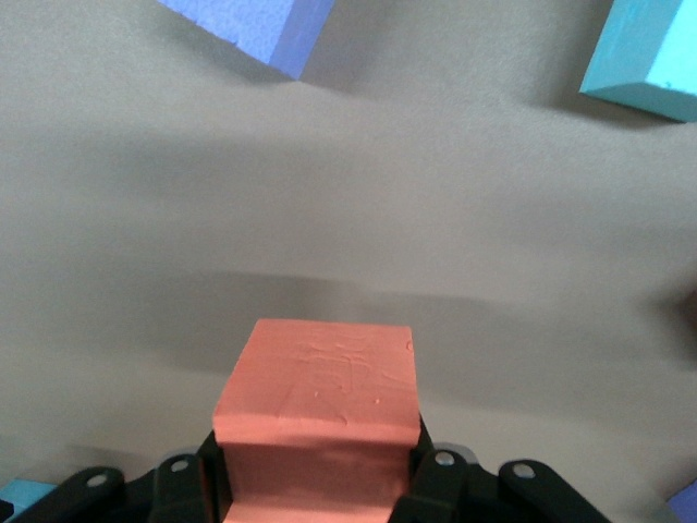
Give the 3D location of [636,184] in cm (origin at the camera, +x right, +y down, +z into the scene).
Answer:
(15.1, -4.2, 22.1)

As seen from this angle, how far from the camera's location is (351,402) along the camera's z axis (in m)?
0.125

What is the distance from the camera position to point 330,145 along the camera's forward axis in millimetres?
227

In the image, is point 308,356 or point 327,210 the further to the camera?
point 327,210

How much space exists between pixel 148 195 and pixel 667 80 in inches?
9.97

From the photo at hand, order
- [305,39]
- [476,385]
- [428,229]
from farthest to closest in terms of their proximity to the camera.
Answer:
[476,385]
[428,229]
[305,39]

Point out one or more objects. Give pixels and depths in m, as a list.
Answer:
- orange block (321, 402): 0.124 m

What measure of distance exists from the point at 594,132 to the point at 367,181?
0.391 ft

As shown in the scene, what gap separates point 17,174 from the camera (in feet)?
0.813

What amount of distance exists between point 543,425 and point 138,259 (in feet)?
0.910

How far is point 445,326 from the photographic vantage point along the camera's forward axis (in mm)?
255

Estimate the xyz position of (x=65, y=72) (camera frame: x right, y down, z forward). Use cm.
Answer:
(-15.5, -10.4, 22.7)

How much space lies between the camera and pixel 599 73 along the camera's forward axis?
0.634 feet

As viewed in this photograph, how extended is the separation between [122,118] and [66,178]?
5.2cm

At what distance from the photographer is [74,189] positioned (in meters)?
0.247

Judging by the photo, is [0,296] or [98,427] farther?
[98,427]

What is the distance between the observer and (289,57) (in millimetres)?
185

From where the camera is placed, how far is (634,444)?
27.0 centimetres
